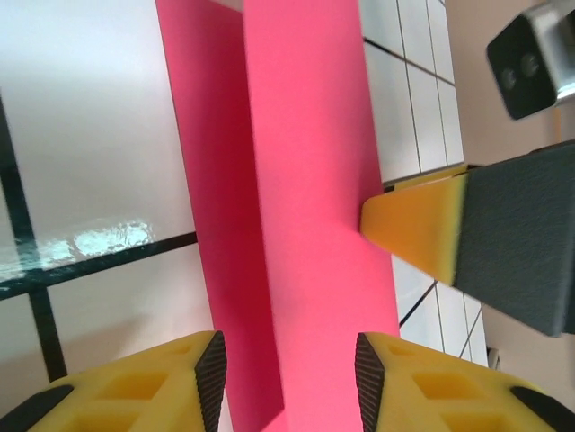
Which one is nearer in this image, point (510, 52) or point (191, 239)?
point (191, 239)

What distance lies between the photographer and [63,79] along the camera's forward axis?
0.09 m

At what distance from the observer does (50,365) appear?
8.4 cm

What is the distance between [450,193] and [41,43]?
0.390 ft

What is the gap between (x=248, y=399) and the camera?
0.435ft

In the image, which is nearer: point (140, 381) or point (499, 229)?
point (140, 381)

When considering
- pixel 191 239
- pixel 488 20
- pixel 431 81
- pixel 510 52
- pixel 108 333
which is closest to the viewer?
pixel 108 333

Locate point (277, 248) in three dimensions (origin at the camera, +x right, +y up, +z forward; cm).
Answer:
(-0.3, -0.9, 11.0)

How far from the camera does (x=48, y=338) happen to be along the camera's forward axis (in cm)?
8.4

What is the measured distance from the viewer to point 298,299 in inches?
4.53

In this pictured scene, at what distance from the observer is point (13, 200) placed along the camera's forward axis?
8.0 cm

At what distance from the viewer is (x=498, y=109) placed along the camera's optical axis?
489 millimetres

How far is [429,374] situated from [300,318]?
0.166 ft

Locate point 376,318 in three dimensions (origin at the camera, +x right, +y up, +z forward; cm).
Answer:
(3.8, -4.1, 14.7)

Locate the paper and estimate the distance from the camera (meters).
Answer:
[305,180], 0.120 meters

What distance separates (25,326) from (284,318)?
67 mm

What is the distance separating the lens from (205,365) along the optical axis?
78mm

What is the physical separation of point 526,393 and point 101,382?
0.253 ft
